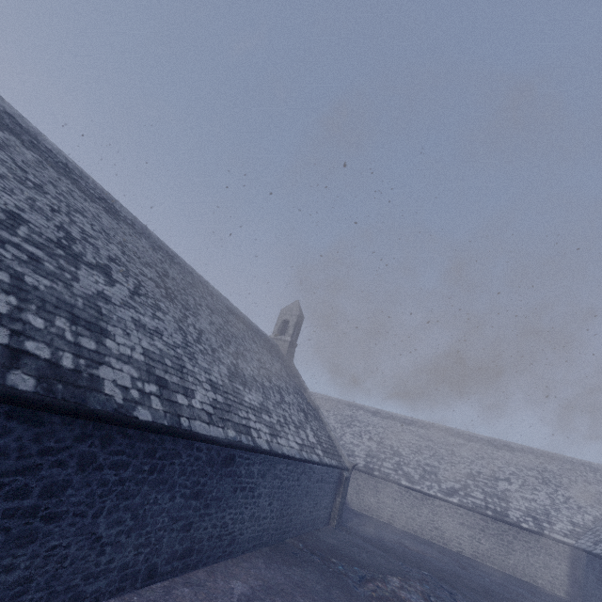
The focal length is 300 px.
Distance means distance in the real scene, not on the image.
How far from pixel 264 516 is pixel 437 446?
23447mm

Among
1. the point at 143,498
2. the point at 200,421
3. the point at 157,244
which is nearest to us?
the point at 143,498

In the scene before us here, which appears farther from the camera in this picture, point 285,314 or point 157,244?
point 285,314

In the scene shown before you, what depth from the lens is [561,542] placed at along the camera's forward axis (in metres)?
19.2

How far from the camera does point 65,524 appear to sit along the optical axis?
4.57 m

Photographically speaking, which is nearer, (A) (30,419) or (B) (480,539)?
(A) (30,419)

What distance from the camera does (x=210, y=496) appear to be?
24.4ft

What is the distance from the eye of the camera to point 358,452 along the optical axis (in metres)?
27.0

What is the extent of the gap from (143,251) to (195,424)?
269 inches

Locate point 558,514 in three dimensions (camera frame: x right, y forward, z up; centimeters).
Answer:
(1780, 2083, -1481)

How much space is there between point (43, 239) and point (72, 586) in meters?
6.15

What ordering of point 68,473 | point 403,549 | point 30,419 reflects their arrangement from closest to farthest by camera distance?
point 30,419 → point 68,473 → point 403,549

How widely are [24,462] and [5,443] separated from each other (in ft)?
1.33

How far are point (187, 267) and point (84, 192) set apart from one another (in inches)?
203

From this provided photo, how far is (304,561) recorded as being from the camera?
10.0m

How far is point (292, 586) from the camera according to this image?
316 inches

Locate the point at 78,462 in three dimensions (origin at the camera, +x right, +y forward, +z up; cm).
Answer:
(-344, 465, -249)

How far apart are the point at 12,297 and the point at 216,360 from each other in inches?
240

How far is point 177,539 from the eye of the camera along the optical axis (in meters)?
6.60

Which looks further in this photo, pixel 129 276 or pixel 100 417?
pixel 129 276

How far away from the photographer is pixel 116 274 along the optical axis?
25.7 ft

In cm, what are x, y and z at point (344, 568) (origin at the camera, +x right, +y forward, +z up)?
(154, 1059, -942)

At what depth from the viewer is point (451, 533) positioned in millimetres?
21344
